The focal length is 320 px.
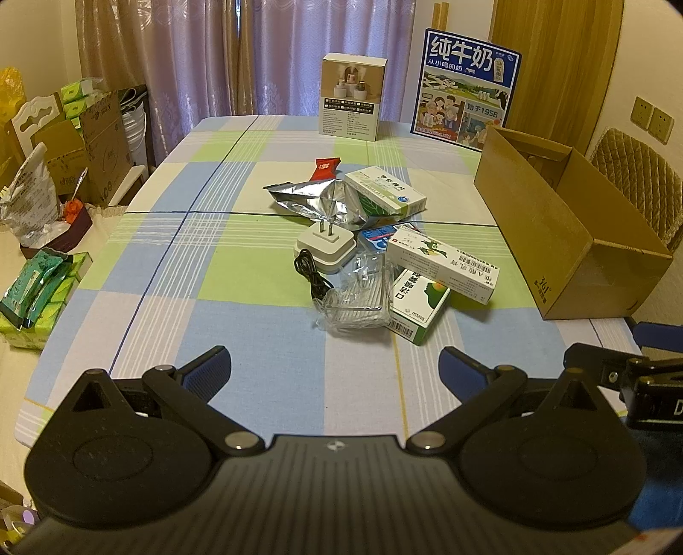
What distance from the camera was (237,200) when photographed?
48.1 cm

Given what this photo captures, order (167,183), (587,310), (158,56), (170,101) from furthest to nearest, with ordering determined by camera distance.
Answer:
(170,101) > (158,56) > (167,183) > (587,310)

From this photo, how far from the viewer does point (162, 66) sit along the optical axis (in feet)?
3.949

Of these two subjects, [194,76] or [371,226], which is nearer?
[371,226]

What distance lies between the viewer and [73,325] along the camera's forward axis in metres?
0.287

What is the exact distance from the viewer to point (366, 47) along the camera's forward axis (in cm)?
125.6

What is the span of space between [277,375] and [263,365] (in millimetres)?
17

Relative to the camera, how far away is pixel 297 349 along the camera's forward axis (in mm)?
302

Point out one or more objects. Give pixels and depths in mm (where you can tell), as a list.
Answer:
- silver foil bag (318, 201): 432 mm
- white product box (352, 96): 607 mm
- blue milk carton case (465, 88): 604 mm
- clear plastic wrapper (359, 295)
- white plug charger (327, 248): 372 mm
- green-and-white box (418, 305): 310 mm

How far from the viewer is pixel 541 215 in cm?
34.6

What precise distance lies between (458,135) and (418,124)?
103 mm

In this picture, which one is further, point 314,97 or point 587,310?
point 314,97

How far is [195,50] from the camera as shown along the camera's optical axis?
1176 mm

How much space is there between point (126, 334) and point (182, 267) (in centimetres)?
11.6

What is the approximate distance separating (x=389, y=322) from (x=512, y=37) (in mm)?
844

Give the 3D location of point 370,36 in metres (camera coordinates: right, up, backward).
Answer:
(0.167, 1.122, -1.214)

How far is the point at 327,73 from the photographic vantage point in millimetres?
579

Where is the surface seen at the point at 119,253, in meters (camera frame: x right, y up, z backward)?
(-0.310, 0.026, -0.381)
